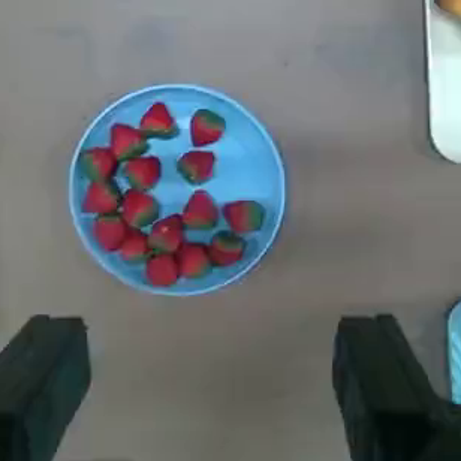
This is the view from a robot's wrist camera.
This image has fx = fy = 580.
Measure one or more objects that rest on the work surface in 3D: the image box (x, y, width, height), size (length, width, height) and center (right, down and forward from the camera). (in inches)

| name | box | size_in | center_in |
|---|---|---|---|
| blue plate | [69, 85, 217, 211] | [7.7, 7.6, 0.8] | [-1.9, -1.5, 21.5] |

